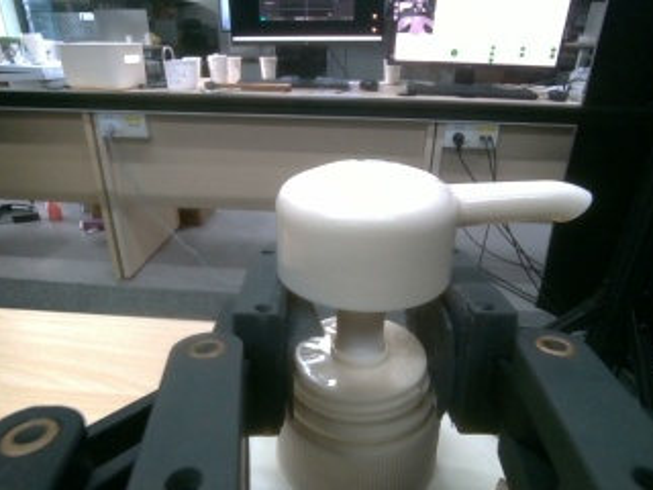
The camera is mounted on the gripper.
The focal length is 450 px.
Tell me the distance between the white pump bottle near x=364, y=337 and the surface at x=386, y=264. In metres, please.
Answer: ~0.017 metres
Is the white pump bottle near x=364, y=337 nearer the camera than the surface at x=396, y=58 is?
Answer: yes
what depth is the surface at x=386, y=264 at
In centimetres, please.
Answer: ~7.3 centimetres
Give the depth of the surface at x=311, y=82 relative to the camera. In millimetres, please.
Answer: ~1724 millimetres
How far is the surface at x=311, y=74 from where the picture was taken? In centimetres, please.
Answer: ~190.4 centimetres
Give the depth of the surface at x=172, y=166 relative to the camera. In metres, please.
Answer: ~1.558 metres
